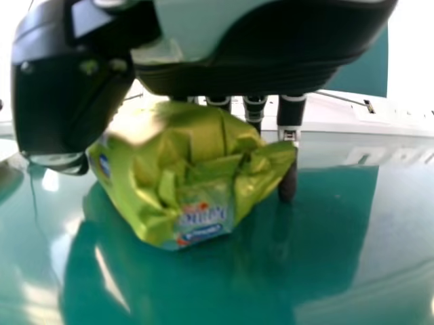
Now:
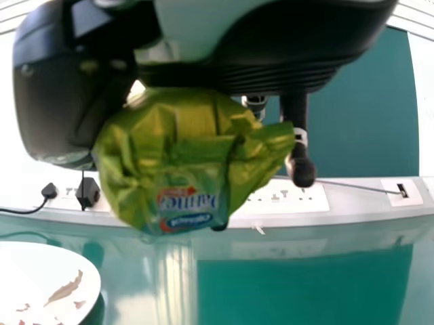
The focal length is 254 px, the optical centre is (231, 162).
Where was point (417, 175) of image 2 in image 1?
[384, 96]
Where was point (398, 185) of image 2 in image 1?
[365, 101]
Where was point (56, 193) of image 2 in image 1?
[2, 106]
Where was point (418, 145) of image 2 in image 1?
[387, 67]
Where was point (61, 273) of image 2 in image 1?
out of view
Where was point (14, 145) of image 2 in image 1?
out of view
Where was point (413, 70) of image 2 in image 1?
out of view
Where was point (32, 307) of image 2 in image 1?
out of view
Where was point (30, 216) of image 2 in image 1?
out of view
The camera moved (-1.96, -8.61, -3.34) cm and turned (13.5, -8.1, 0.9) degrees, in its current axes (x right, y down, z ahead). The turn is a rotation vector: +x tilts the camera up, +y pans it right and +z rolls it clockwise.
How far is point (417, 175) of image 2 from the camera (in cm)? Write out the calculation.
In image 1: (384, 96)
Lens distortion: too large to triangulate
Depth ~ 65.1 cm
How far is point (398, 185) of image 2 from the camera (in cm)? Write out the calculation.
In image 1: (365, 101)
Lens distortion: too large to triangulate
Depth ~ 59.7 cm
